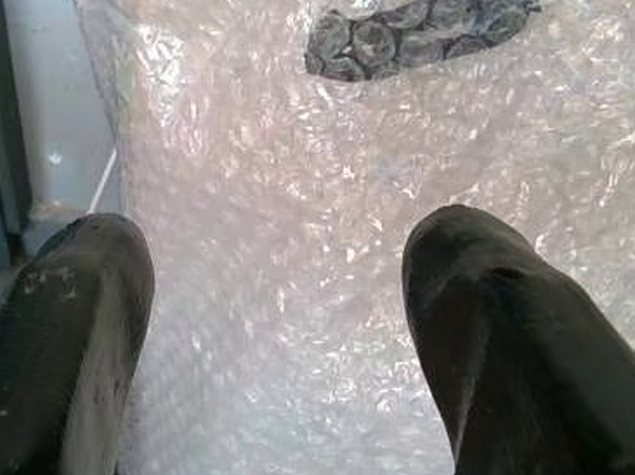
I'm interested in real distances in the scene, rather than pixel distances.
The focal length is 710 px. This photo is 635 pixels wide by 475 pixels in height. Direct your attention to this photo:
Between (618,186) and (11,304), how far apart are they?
0.476 ft

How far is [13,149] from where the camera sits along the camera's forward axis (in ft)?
2.994

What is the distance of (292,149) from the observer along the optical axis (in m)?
0.183

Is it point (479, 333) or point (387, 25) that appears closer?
point (479, 333)

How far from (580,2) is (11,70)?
0.850 m

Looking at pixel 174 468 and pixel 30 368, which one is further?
pixel 174 468

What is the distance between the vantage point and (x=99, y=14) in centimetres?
19.3

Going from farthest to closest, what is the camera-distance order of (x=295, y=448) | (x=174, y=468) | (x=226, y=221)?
1. (x=174, y=468)
2. (x=295, y=448)
3. (x=226, y=221)

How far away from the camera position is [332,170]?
0.183m

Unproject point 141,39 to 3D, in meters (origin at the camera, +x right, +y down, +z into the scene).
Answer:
(-0.048, -0.054, 0.185)

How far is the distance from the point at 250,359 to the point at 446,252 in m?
0.143

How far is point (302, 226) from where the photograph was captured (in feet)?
0.639

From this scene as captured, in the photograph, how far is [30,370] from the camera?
6.1 cm

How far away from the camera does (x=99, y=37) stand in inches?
7.85

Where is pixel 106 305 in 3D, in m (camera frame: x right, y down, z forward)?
(-0.023, 0.007, 0.074)

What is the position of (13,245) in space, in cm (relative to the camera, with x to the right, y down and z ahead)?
(-45.4, 1.3, 101.3)

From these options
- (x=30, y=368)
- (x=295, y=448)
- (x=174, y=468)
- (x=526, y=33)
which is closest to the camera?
(x=30, y=368)

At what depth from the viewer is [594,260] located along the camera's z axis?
0.605ft

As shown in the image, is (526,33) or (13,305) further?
(526,33)

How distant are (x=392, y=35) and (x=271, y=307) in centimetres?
9.0

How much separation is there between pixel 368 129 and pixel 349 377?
0.271 ft

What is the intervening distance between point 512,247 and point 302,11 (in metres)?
0.096

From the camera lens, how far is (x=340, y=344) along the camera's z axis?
0.214 meters
